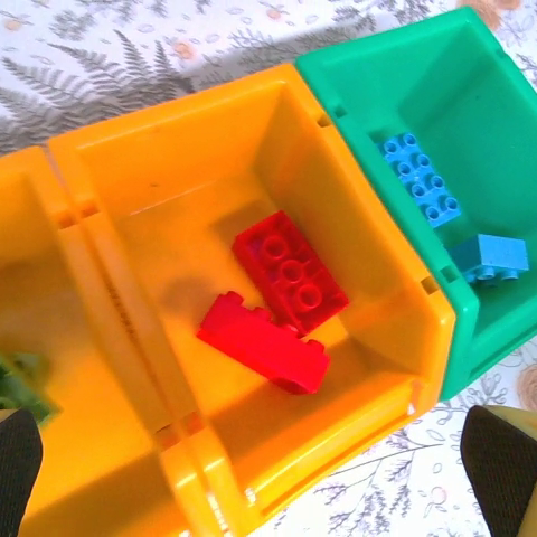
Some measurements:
Prompt: Does moving the red lego at (271, 349) rightward, as the camera sees it, eat into the gap between it and the blue brick at (402, 151)?
Response: Yes.

Prompt: Suppose the image is cut in two down the middle and only the left piece is saved. Is the blue brick at (402, 151) in the saved piece?
Response: No.

Prompt: Suppose the orange bin at (168, 179) gets flicked horizontally so it crosses the whole picture before leaving. Does it go right or left?
Response: Right.

Prompt: If the hand sits mid-frame, which side of it, right or left, has more room to spare because of the orange bin at (168, 179)?
Response: Right.

